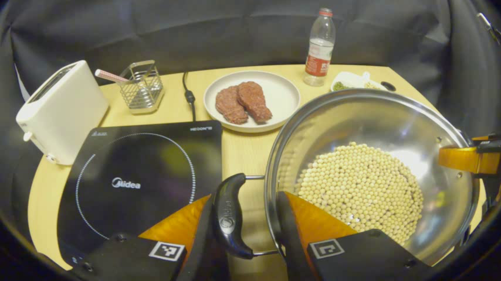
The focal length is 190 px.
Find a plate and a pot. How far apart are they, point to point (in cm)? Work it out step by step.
Plate: at (279, 89), depth ~ 46.6 cm
Pot: at (373, 117), depth ~ 22.8 cm
Gap across the image ~ 12.5 cm
Depth gap = 46.6 - 22.8 = 23.8 cm
Distance = sqrt(gap across the image**2 + depth gap**2) = sqrt(12.5**2 + 23.8**2) = 26.9 cm
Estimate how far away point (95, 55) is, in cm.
45.9
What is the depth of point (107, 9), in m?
0.361
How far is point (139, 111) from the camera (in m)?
0.413
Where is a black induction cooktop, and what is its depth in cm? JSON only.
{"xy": [146, 168], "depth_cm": 24.1}
